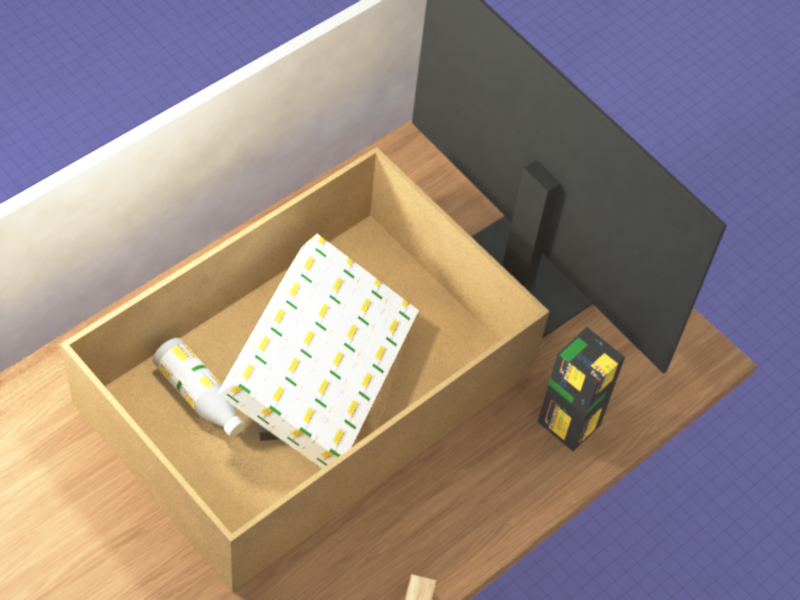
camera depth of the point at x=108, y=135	3.77 meters.
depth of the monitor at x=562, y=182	2.37 meters.
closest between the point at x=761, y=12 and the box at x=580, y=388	The box at x=580, y=388.
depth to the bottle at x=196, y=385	2.39 meters.
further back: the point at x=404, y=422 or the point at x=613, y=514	The point at x=613, y=514.
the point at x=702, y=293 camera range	3.64 meters.
